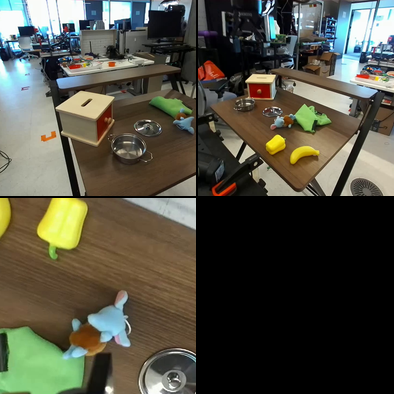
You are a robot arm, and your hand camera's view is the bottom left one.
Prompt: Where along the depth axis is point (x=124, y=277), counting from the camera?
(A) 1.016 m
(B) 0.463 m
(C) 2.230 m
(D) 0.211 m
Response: (B) 0.463 m

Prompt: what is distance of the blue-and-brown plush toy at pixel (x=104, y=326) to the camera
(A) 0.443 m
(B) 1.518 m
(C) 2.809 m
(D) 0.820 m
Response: (A) 0.443 m

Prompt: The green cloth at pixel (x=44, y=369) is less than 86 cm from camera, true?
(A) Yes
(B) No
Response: (A) Yes

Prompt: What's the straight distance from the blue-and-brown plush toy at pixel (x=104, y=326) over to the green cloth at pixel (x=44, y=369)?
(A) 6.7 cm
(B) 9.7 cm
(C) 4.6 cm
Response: (B) 9.7 cm

